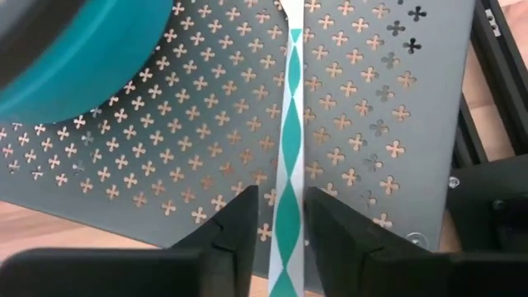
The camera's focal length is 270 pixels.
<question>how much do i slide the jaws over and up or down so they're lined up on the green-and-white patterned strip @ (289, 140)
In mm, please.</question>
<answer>2 millimetres right and 17 millimetres up in the tool frame.</answer>
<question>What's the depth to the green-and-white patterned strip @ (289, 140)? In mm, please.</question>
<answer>Estimated at 121 millimetres.</answer>
